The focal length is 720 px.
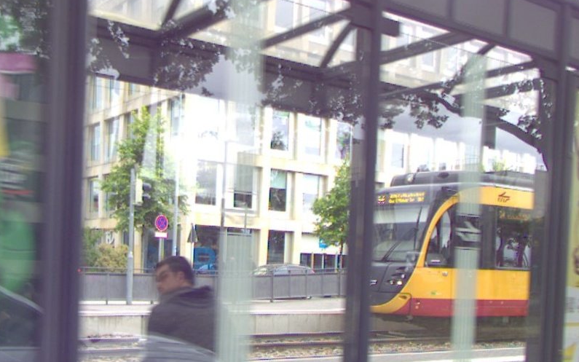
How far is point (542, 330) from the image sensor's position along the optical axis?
408cm

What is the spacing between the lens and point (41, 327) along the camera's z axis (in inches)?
85.5

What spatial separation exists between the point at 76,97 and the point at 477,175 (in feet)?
7.13

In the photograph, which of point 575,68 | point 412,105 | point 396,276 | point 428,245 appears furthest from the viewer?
point 428,245

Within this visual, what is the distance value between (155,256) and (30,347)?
1.37 meters

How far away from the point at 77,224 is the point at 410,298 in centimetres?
1454

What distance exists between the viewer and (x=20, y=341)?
2.13m

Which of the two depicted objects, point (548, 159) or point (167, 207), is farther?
point (167, 207)

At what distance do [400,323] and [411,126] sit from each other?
47.0 ft

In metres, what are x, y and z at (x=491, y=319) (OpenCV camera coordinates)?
(4.69, 3.22, 18.04)

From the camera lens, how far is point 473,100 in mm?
3759

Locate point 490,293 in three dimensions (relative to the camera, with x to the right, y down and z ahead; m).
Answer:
(4.47, 2.51, 17.32)

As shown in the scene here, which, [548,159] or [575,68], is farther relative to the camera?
[575,68]

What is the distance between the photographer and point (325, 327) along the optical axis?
661 inches

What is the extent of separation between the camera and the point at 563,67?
13.5 ft

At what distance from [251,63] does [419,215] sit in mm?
14239

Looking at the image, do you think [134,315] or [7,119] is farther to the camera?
[134,315]

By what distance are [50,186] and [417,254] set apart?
1462 centimetres

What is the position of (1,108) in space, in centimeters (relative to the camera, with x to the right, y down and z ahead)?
(-89, -22, 215)

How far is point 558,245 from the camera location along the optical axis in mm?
4106

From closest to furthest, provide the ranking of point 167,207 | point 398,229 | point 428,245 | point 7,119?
1. point 7,119
2. point 428,245
3. point 398,229
4. point 167,207

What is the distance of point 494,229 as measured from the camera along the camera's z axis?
62.2ft

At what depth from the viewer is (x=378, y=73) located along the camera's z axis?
328cm
